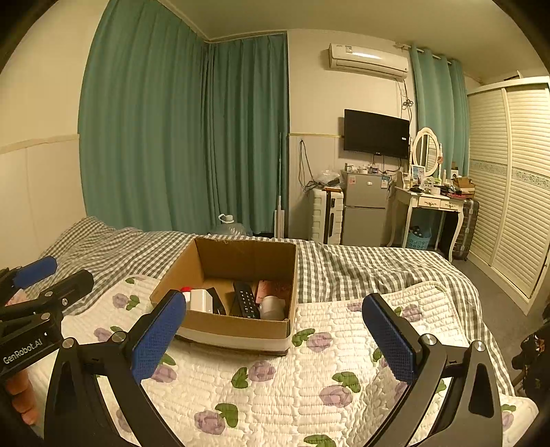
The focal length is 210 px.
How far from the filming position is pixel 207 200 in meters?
2.37

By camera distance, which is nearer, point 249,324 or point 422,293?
point 249,324

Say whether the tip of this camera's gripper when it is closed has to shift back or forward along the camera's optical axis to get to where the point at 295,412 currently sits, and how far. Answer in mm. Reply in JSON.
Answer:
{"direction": "forward", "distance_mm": 81}

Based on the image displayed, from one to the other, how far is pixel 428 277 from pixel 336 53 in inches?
87.74

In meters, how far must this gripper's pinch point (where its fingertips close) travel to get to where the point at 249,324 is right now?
0.17

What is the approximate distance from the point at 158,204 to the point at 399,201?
220.9cm

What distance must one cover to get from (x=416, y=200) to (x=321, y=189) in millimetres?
902

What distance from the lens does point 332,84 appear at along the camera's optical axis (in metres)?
1.80

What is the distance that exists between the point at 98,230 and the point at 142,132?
826mm

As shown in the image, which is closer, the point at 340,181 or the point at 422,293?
the point at 422,293

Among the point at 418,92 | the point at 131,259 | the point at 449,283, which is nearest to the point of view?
the point at 449,283

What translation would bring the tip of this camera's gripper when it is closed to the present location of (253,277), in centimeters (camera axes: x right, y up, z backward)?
(-4.7, -6.8, -33.7)

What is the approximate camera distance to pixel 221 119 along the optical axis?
2098mm

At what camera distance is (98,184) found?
88.2cm

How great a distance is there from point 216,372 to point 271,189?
214.3 centimetres

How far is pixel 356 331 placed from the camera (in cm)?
33.8

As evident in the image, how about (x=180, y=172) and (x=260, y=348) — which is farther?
(x=180, y=172)

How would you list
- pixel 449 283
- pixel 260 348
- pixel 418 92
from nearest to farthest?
pixel 260 348
pixel 449 283
pixel 418 92

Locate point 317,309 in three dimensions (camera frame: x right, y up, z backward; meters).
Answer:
(0.086, -0.157, -0.400)

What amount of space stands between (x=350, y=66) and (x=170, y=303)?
8.098ft

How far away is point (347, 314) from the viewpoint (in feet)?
1.23

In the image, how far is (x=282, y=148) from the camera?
84.31 inches

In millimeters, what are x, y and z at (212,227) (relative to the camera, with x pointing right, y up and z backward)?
(-734, 40, -2460)

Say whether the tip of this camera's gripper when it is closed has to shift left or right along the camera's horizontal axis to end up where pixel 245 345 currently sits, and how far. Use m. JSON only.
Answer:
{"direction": "left", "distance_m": 0.046}

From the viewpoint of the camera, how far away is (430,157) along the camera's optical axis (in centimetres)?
174.4

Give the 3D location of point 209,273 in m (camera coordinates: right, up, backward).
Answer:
(-0.153, -0.099, -0.475)

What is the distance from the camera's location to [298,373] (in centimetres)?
27.3
